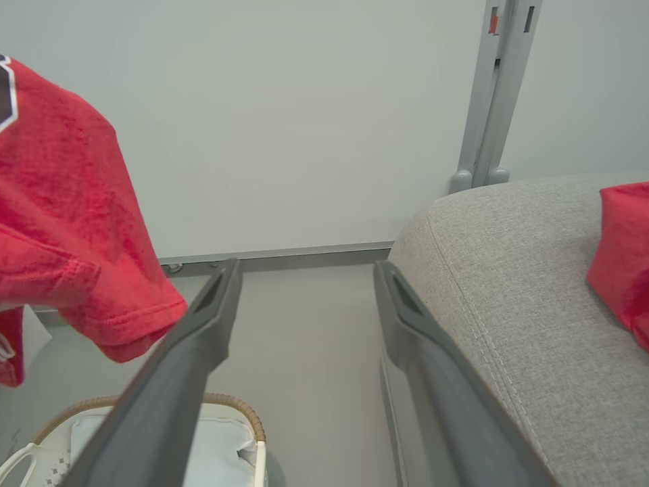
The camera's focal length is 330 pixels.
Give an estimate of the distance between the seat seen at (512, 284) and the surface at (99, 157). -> 32.1cm
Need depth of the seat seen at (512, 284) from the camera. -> 27.2cm
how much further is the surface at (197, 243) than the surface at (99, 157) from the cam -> 52.2cm
